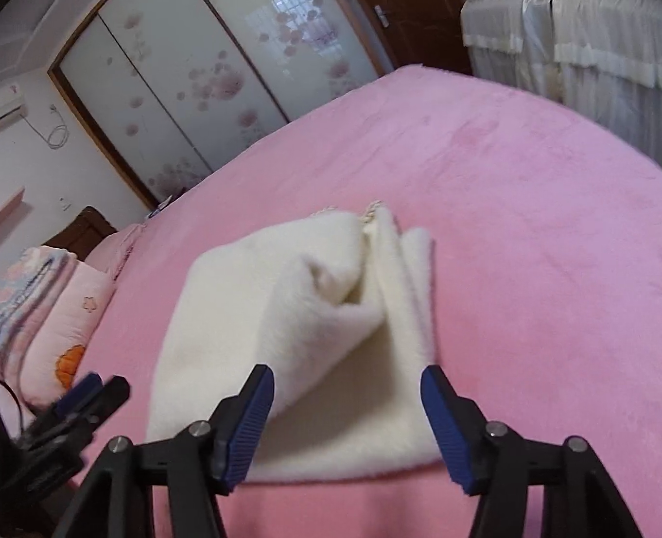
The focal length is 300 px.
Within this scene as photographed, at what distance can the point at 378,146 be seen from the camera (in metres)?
0.544

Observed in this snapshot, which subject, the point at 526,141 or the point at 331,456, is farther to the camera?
the point at 526,141

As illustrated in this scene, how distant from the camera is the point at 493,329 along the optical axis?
0.642 feet

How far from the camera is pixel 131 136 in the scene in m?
1.794

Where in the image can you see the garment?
(297,326)

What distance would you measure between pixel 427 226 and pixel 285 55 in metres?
1.876

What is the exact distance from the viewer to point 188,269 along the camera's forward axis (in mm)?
623

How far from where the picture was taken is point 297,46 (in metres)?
1.518

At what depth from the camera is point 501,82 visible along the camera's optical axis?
1.134 m

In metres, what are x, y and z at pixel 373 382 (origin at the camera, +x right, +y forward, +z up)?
(0.030, 0.201, -0.081)

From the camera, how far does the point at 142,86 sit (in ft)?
5.066

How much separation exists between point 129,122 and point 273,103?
116.9 cm

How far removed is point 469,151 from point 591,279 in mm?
270

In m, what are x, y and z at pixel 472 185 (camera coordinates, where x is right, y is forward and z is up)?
(0.168, 0.321, 0.104)

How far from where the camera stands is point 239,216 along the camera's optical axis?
26.15 inches

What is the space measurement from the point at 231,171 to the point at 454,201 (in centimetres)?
105.9

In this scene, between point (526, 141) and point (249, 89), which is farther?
point (249, 89)

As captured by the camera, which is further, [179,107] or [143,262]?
[179,107]
